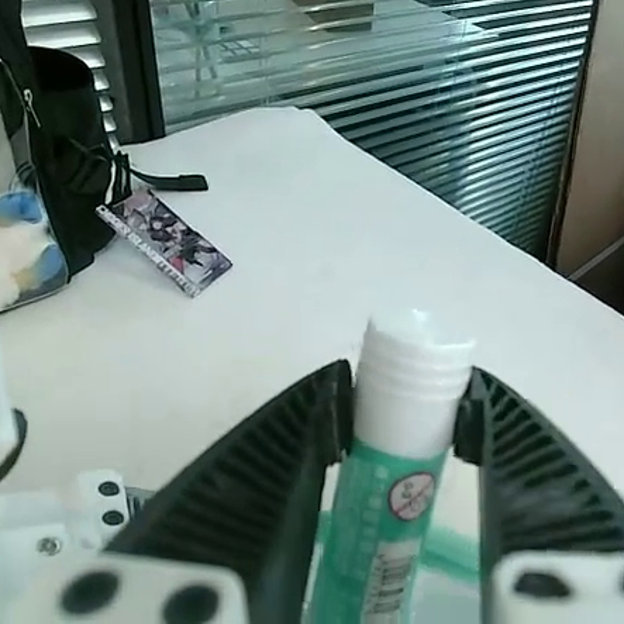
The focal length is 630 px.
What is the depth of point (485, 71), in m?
1.01
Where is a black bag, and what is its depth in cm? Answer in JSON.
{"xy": [58, 131], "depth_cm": 42.8}
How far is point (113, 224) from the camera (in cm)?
43.8
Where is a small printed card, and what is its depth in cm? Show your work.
Pixel: (165, 241)
Endpoints: (124, 201), (212, 281)
Size in the image = √((212 − 124)² + (281 − 201)²) = 119 px
Actual size ≈ 8.7 cm
Distance = focal length × actual size ÷ size in the image = 630 × 8.7 ÷ 119 = 46.1 cm
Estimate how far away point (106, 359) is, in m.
0.38
